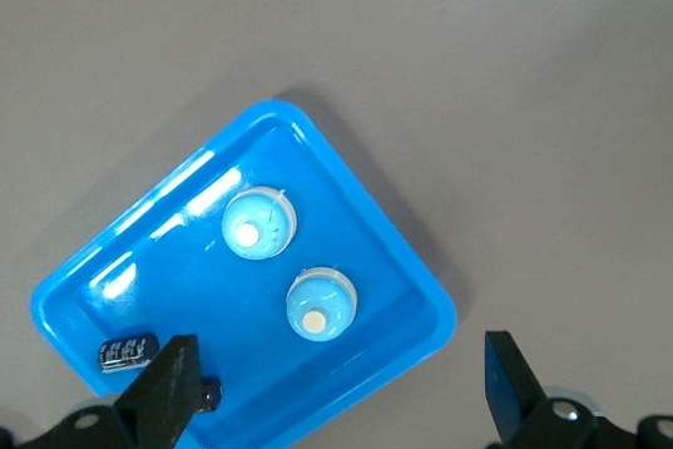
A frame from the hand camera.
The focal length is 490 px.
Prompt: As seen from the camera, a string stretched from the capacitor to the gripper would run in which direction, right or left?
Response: Right

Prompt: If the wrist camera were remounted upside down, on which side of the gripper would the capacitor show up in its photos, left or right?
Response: Right

